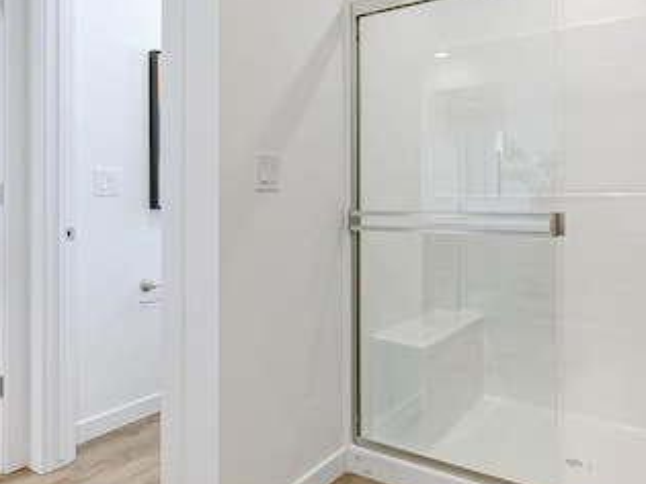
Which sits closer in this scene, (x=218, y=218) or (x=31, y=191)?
(x=218, y=218)

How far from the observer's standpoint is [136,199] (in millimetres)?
2720

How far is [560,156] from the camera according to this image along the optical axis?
2057 mm

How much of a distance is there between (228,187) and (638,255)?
1.94 m

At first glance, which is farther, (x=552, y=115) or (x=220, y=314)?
(x=552, y=115)

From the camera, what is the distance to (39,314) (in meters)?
2.17

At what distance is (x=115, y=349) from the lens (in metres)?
2.65

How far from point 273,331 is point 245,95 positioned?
0.77 metres

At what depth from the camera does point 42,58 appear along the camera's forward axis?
2.08 metres

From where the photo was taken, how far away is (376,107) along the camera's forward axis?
227cm

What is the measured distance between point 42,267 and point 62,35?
92 cm

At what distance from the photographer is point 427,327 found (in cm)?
243

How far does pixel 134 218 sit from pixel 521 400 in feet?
6.30

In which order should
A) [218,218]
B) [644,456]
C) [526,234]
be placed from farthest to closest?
[644,456]
[526,234]
[218,218]

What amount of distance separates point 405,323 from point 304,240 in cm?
67

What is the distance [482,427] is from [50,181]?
1.95m

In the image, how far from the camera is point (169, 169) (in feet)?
5.57

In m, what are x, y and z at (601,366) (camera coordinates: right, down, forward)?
(1.26, 0.55, 2.71)

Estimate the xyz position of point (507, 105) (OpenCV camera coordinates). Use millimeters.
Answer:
(691, -525, 2129)

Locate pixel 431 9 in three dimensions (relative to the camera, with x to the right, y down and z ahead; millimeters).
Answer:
(409, -895, 2094)

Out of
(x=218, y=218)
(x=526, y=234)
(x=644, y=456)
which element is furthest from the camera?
(x=644, y=456)

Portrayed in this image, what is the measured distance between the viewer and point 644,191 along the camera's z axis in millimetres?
2554

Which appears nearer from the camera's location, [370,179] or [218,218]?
[218,218]
